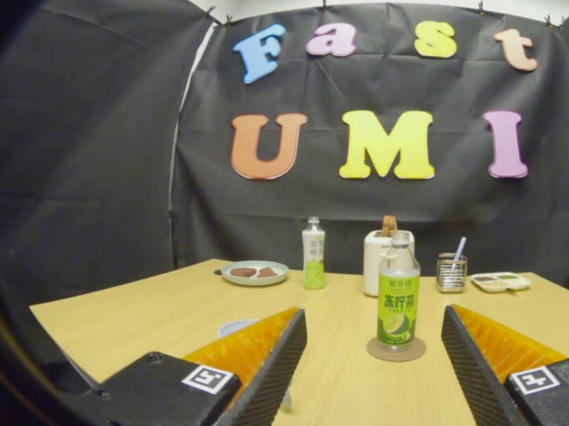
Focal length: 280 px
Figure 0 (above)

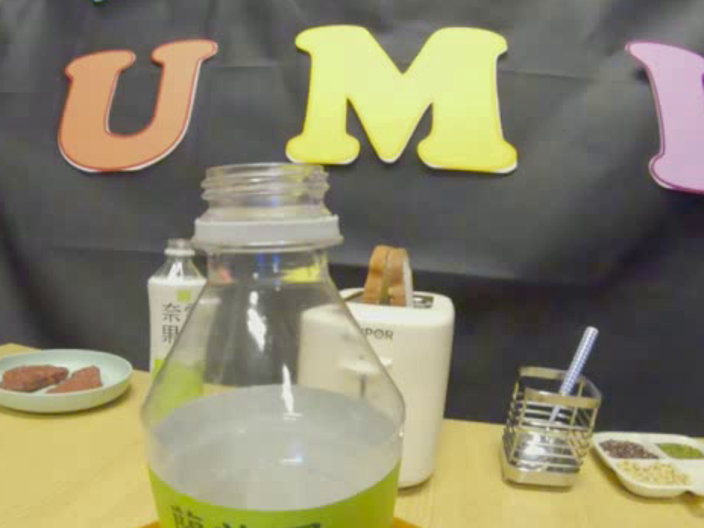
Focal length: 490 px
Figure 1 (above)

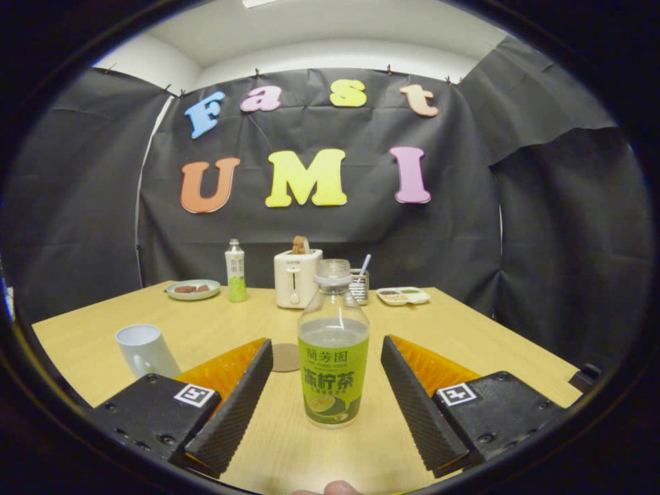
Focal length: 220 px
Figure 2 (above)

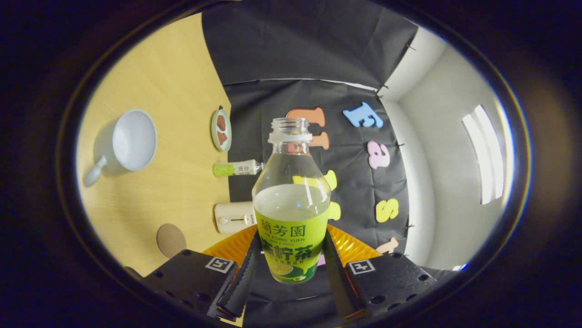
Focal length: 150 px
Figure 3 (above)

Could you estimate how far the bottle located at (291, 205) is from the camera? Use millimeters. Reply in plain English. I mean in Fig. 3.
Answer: Roughly 94 millimeters.
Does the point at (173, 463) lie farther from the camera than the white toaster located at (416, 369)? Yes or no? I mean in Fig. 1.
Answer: No
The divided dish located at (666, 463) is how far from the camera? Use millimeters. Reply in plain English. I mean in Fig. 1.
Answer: Its depth is about 398 millimeters.
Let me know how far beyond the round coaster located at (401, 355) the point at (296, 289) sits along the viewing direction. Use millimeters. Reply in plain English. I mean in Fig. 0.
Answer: Something like 394 millimeters.
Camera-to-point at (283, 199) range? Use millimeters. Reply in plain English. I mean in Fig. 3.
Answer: That's 96 millimeters.
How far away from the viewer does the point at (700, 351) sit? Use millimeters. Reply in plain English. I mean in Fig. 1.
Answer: The depth is 563 millimeters.
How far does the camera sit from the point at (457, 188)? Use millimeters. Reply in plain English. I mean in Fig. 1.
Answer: That's 652 millimeters.
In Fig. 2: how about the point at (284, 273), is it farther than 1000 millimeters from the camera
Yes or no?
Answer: No
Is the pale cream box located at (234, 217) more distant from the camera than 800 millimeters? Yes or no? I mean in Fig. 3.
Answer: No
